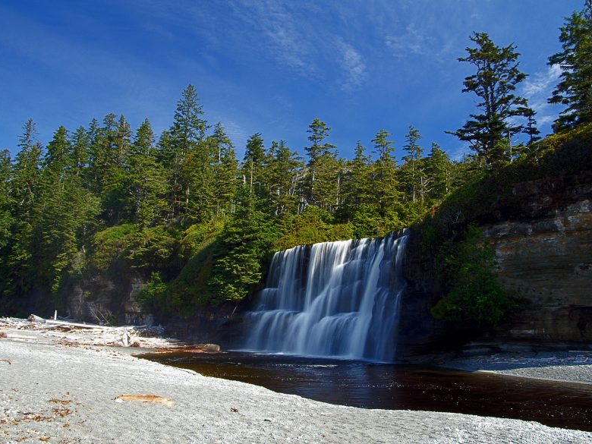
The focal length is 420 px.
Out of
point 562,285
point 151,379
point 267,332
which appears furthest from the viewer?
point 267,332

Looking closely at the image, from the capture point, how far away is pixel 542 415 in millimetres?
9606

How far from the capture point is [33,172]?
6720 cm

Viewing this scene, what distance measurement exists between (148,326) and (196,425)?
1326 inches

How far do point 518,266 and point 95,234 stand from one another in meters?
46.4

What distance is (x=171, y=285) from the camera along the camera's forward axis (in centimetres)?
3861

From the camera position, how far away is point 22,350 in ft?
60.2

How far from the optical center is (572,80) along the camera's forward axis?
97.3 ft

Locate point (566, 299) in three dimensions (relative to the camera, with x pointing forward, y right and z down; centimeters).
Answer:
(1795, 1176, 337)

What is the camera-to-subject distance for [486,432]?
762 cm

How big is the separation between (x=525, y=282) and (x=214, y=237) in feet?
88.4

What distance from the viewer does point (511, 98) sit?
30.9m

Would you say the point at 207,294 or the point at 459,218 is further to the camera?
the point at 207,294

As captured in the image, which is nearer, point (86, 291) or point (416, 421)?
point (416, 421)

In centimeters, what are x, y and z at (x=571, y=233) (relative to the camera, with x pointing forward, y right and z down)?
(1838, 1225, 51)

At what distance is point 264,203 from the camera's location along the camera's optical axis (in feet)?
150

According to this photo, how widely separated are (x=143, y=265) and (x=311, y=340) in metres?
22.1

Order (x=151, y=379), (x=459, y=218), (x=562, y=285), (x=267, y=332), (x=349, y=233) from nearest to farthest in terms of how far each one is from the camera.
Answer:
(x=151, y=379), (x=562, y=285), (x=459, y=218), (x=267, y=332), (x=349, y=233)

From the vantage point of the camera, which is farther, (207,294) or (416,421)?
(207,294)

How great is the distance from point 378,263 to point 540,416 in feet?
55.3

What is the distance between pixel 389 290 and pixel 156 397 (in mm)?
17808

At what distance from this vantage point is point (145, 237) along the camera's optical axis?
4256 cm

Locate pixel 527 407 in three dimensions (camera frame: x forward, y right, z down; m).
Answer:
(10.42, 5.84, 4.68)
